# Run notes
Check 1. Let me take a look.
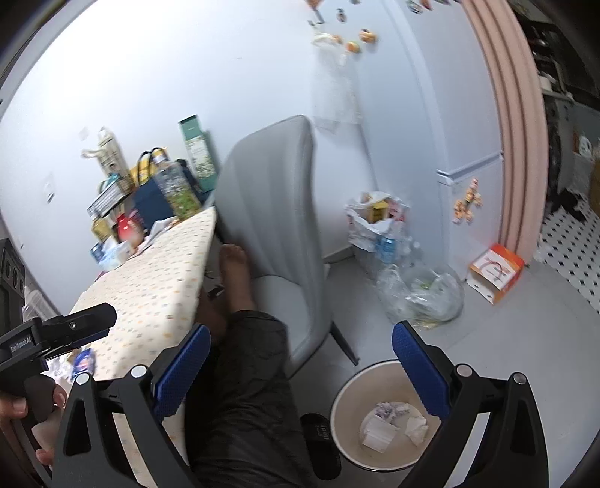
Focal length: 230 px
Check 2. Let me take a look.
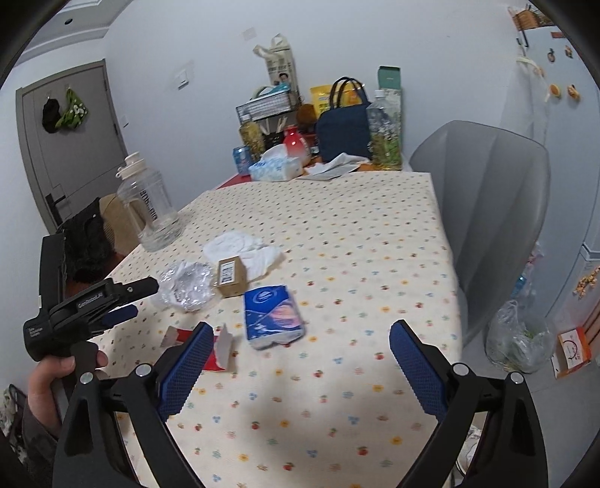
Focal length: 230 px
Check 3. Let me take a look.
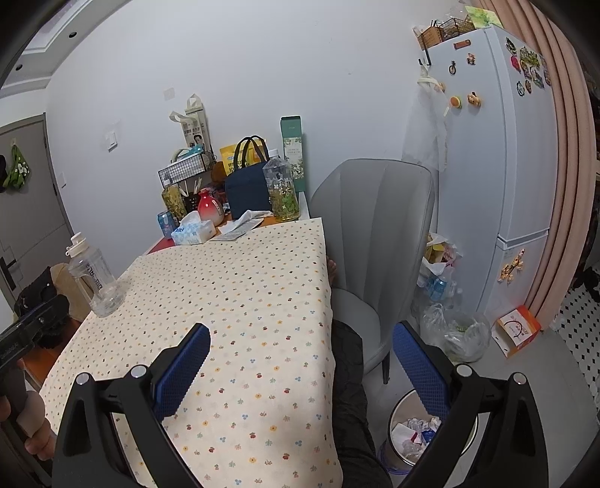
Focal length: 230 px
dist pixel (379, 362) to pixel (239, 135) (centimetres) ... 110.1
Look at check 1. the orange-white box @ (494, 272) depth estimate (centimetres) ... 76.3
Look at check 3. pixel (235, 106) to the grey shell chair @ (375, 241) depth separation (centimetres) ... 21.4
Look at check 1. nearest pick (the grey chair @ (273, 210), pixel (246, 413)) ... pixel (246, 413)
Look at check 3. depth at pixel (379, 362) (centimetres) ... 60.3
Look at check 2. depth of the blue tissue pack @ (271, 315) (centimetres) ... 22.2
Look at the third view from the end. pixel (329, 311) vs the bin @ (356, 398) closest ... bin @ (356, 398)
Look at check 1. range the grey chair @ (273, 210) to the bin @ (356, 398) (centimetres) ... 53.7
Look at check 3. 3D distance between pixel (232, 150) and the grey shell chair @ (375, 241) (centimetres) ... 67.2
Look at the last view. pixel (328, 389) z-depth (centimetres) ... 27.1
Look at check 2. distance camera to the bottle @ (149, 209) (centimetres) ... 42.1
